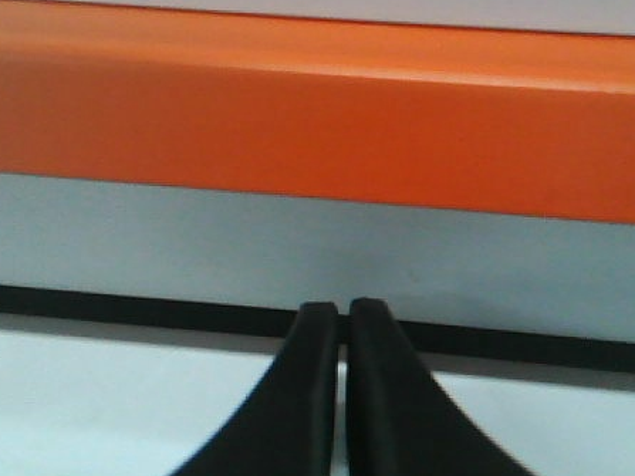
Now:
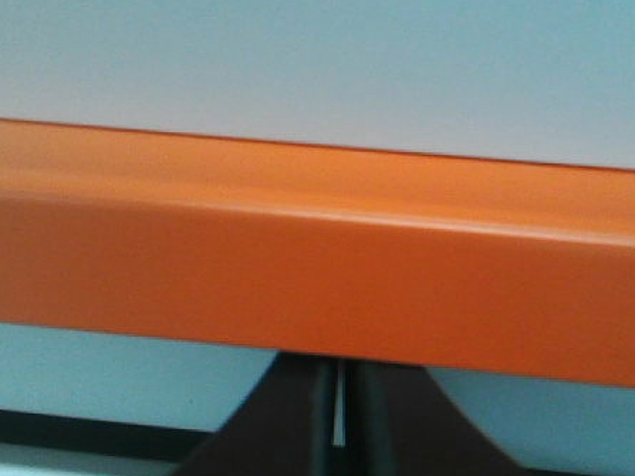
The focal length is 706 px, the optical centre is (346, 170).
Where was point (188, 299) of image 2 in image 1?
[221, 138]
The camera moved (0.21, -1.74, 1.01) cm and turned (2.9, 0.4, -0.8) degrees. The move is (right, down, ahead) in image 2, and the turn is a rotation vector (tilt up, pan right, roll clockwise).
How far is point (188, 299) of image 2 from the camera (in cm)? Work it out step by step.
Match in image 1: (221, 138)
Lens distortion: small
Corrected for the turn = (221, 138) rotated by (-2.9, -0.4, 0.8) degrees = (216, 172)
Shift in y = 172 - 299 = -127 px
Pixels from centre = 172 - 170 = 2 px
Depth = (focal length × move down - pixels from centre × move ahead) / shift = (706 × (-1.74) - 2 × 1.01) / (-127) = (-1228.44 - 2.02) / (-127) = -1230.46 / (-127) = 9.7 cm
